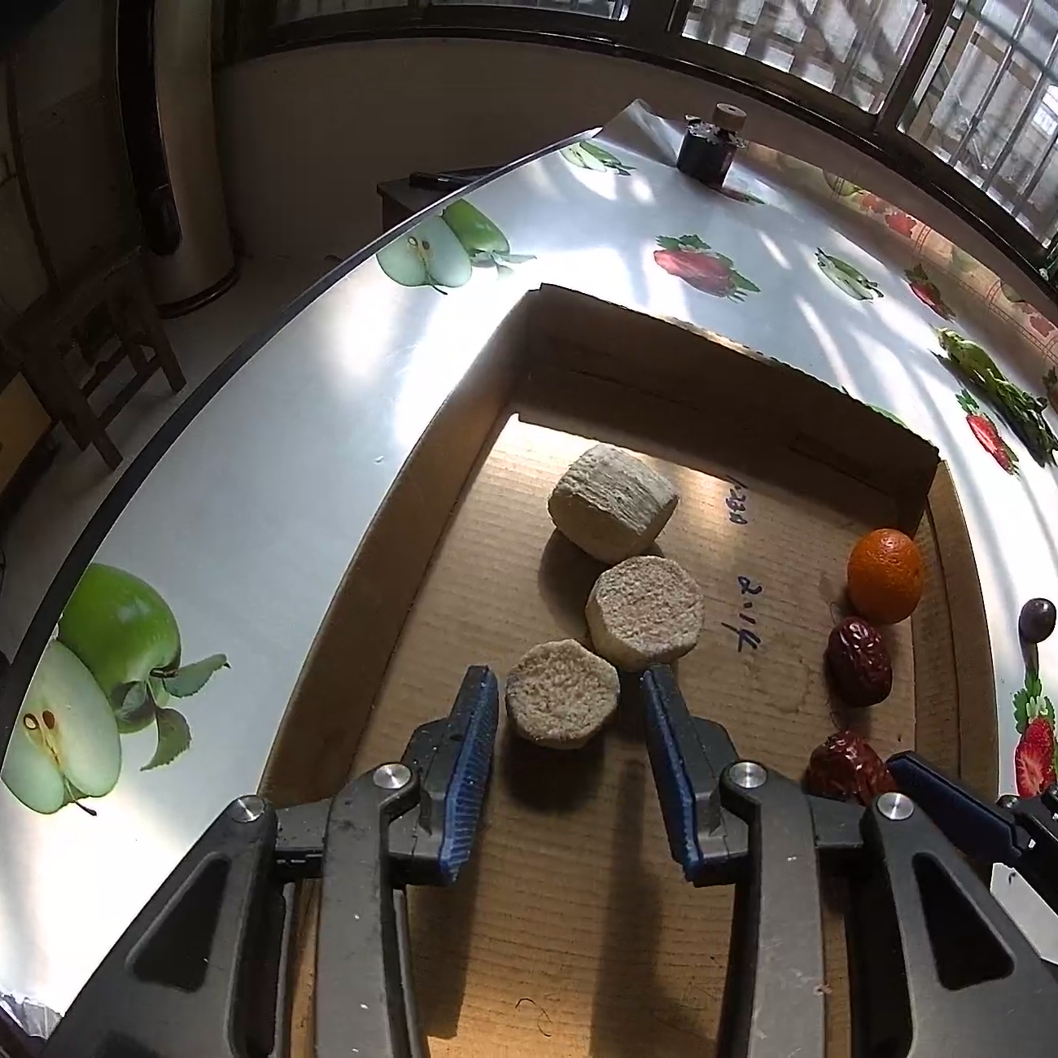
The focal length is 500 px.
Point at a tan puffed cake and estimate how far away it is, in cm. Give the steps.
Pixel: (646, 608)
Edge pixels: (589, 627), (701, 594)
Size in the image = √((701 − 589)² + (627 − 594)²) = 117 px
Physical size ≈ 3.1 cm
Distance from the camera = focal length × physical size / size in the image = 500 × 3.1 / 117 = 13.2 cm
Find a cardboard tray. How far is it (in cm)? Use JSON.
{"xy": [570, 938], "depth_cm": 10.3}
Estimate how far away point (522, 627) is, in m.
0.145
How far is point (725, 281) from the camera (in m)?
0.284
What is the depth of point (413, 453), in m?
0.126
